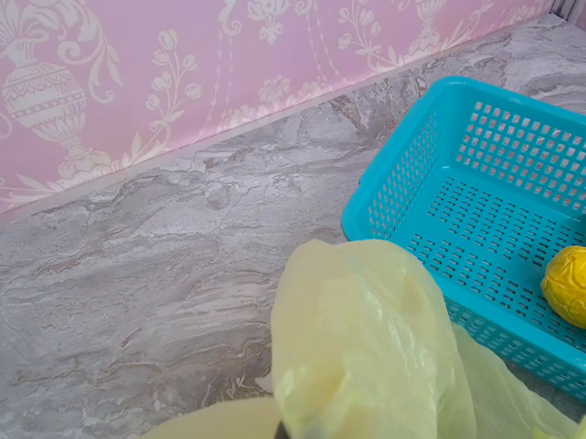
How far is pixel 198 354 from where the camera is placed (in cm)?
41.0

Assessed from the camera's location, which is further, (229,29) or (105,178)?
(105,178)

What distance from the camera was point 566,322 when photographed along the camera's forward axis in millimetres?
406

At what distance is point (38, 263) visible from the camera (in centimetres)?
48.2

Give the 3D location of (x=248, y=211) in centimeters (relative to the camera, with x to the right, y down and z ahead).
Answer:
(-5.4, -1.1, 51.0)

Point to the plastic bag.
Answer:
(361, 338)

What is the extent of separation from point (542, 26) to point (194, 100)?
627 mm

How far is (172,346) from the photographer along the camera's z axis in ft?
1.368

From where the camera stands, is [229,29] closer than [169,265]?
No

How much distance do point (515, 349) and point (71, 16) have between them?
0.522m

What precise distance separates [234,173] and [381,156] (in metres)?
0.218

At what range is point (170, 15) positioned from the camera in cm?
47.2

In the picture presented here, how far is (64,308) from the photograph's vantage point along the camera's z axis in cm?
44.8

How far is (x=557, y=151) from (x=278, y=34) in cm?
36.6

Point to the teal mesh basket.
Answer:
(394, 197)

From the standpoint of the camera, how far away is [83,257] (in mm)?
483

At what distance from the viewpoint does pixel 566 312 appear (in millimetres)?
387

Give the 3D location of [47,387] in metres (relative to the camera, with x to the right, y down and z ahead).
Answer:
(-0.231, 0.147, 0.401)
